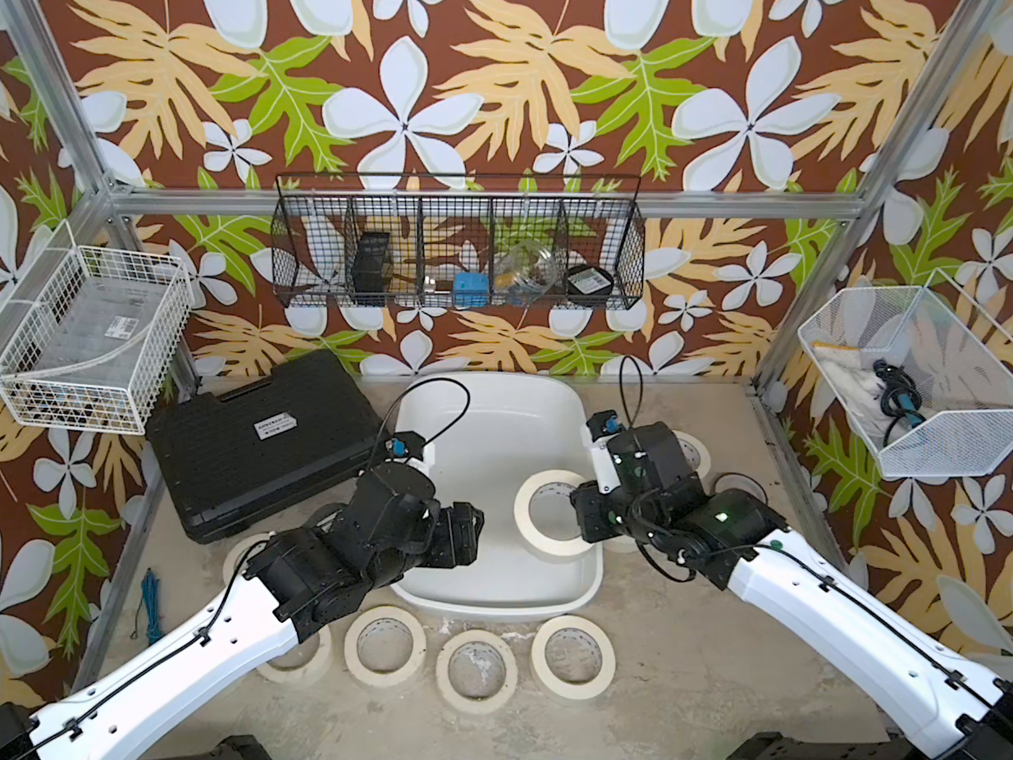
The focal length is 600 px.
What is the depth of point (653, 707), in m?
0.836
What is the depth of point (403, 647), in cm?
88.2
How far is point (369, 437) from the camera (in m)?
1.045
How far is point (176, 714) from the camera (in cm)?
44.3
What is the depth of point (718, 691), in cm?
84.9
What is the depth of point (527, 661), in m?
0.865
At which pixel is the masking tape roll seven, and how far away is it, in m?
(405, 672), 0.831 m
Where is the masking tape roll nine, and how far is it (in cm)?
(478, 707), 80.4 cm
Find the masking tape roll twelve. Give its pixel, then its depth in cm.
(573, 657), 88.0 cm
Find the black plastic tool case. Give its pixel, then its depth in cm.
(252, 450), 103.1 cm
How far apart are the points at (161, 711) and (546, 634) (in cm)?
56.9
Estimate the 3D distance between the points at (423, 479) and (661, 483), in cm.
22.9
